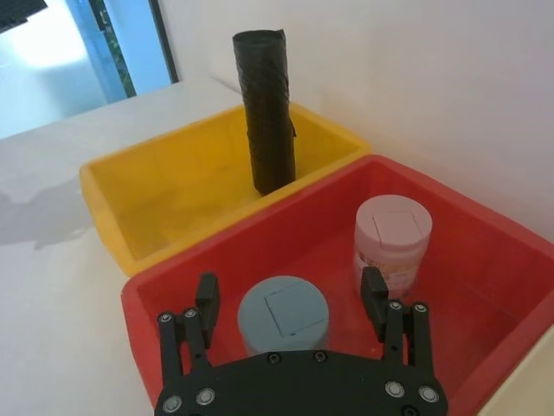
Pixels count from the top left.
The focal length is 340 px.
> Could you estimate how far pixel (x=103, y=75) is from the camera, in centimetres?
179.8
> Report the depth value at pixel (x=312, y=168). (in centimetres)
39.0
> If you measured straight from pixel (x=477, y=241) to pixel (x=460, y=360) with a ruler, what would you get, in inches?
3.3
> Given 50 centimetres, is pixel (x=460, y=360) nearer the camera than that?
yes
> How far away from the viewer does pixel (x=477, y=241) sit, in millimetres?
247
